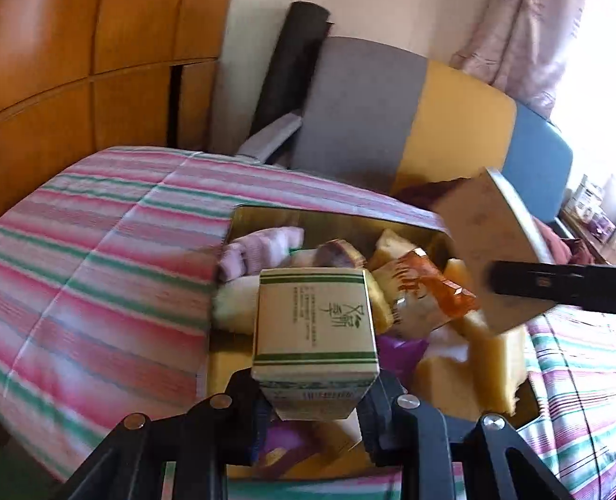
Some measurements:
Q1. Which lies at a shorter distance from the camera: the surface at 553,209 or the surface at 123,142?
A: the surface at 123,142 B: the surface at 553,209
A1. A

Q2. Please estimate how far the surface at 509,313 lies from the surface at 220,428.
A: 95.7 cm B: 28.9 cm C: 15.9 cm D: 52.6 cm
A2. C

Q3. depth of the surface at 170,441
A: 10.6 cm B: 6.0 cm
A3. B

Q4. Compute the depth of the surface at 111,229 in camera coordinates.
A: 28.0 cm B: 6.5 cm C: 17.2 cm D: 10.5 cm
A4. A

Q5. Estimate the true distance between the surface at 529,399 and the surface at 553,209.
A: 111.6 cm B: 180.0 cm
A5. A

